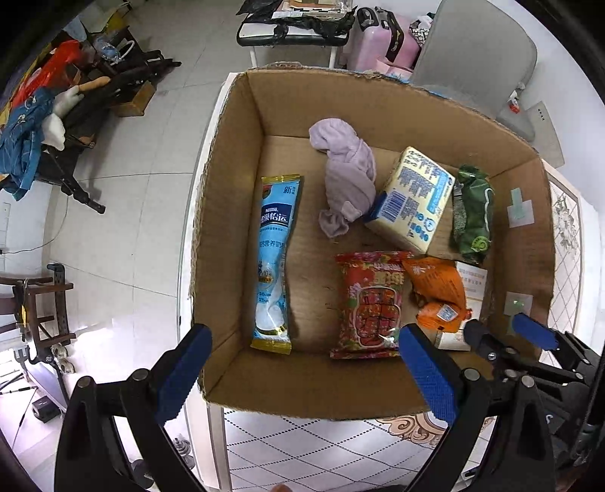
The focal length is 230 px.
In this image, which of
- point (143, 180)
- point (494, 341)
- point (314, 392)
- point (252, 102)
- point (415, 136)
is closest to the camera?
point (494, 341)

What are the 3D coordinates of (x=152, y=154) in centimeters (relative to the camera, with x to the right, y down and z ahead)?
(-83.6, -56.1, 98.0)

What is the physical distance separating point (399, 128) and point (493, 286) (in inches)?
9.49

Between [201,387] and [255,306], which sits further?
[255,306]

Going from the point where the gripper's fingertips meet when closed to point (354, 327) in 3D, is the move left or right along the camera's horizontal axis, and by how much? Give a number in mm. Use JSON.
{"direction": "right", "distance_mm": 48}

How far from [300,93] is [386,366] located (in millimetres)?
268

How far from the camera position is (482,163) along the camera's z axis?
0.710 ft

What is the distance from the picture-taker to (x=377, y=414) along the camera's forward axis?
0.416ft

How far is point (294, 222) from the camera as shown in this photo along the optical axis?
0.787ft

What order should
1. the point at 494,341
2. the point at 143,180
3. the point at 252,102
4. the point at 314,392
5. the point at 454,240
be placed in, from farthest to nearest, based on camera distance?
1. the point at 143,180
2. the point at 454,240
3. the point at 252,102
4. the point at 314,392
5. the point at 494,341

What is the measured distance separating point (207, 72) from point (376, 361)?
1.614 m

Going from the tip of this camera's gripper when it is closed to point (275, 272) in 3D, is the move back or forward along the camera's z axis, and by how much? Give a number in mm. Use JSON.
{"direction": "forward", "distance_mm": 79}

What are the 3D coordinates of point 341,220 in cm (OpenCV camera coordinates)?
(3.4, -3.4, 21.1)

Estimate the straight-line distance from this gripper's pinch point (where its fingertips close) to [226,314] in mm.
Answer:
86

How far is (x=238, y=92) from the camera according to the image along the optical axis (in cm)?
14.6

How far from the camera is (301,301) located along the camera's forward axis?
23.7 centimetres

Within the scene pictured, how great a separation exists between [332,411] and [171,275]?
1.065 meters

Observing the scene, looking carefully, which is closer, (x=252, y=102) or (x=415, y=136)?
(x=252, y=102)

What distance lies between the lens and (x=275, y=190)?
0.225 m

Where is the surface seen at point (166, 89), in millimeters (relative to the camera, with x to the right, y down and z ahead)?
(-884, -1072, 990)

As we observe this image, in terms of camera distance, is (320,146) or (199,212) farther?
(320,146)

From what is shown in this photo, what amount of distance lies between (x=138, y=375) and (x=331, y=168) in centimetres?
21.0

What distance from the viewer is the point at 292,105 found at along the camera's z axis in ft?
0.607

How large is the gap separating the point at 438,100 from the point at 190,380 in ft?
0.850

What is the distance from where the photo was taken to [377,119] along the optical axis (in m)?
0.192

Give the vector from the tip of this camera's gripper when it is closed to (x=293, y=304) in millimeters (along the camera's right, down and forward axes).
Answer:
(-11, 14, 106)

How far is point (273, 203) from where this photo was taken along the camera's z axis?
220mm
